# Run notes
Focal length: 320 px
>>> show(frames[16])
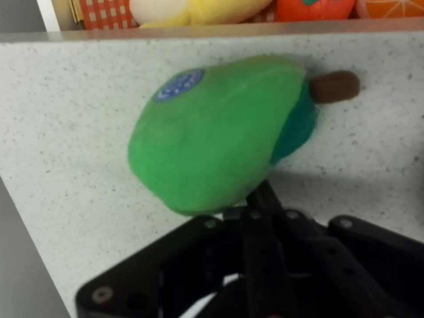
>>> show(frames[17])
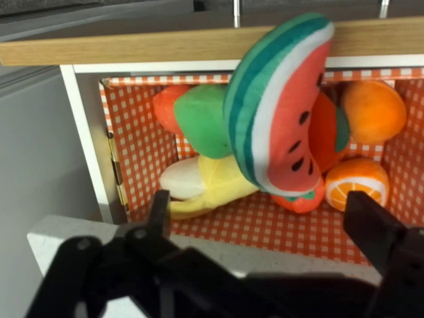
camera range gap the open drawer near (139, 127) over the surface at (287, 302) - 22.6 cm.
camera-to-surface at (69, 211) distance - 45.0 cm.
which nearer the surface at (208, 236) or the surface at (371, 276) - The surface at (371, 276).
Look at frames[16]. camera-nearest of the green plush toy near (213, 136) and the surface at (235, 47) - The green plush toy near (213, 136).
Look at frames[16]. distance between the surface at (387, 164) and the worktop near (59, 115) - 18.6 cm.
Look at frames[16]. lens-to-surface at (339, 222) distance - 12.4 cm.
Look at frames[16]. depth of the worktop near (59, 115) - 20.0 cm.
